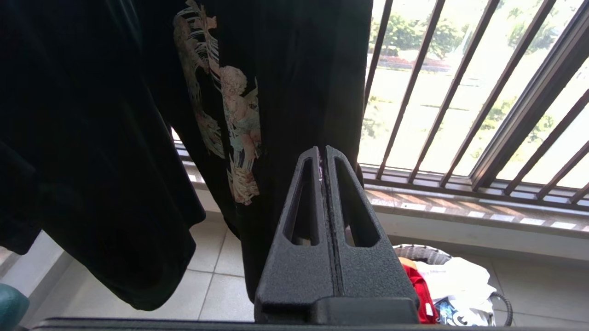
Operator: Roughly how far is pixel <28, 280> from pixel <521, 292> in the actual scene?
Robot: Around 186.7 centimetres
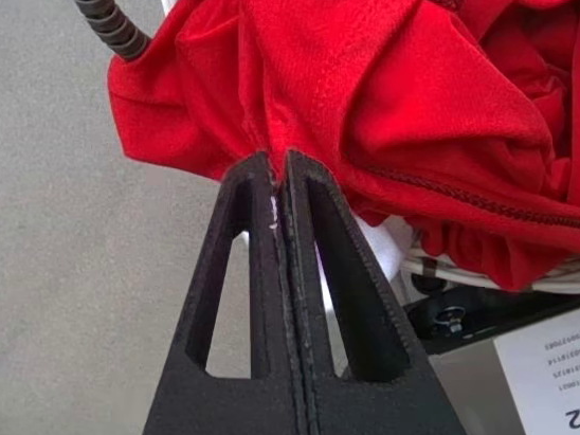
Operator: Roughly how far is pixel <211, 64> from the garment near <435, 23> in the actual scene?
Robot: Around 8.3 centimetres
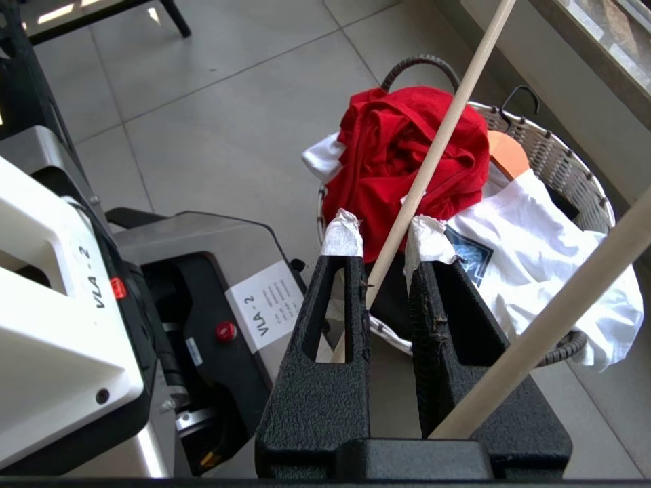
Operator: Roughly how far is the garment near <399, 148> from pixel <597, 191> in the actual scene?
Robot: Around 25.1 centimetres
